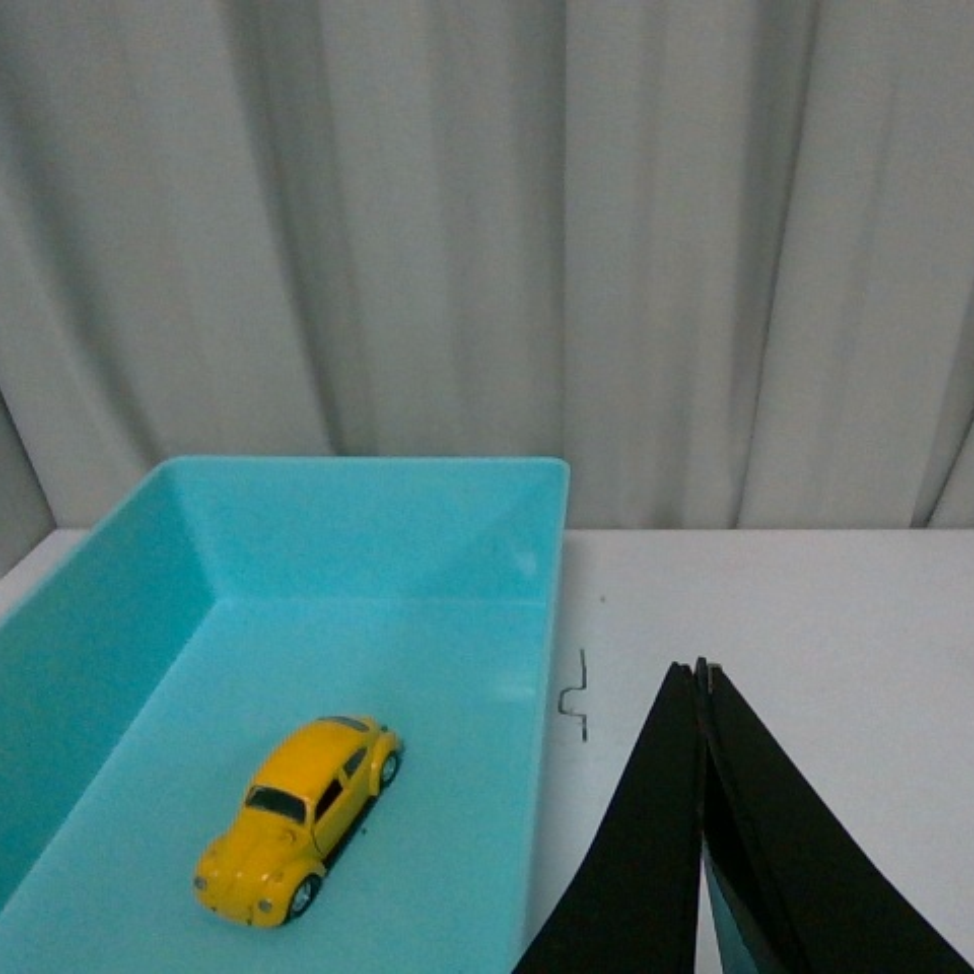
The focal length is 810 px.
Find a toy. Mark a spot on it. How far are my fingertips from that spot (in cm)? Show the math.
Where the fingertips would meet: at (677, 669), depth ≈ 10.2 cm
Toy: at (262, 873), depth ≈ 32.3 cm
Ahead = object depth − fingertip depth = 32.3 − 10.2 = 22.1 cm
Right of the fingertips ≈ -14.7 cm
Down from the fingertips ≈ 12.9 cm
Straight-line distance = √(ahead² + right² + down²) = √(22.1² + (-14.7)² + 12.9²) = 29.5 cm
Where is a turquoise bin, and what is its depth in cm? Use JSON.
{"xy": [248, 599], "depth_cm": 52.6}
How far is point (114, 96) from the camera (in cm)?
43.5
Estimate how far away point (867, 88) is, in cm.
42.5
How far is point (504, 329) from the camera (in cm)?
51.2
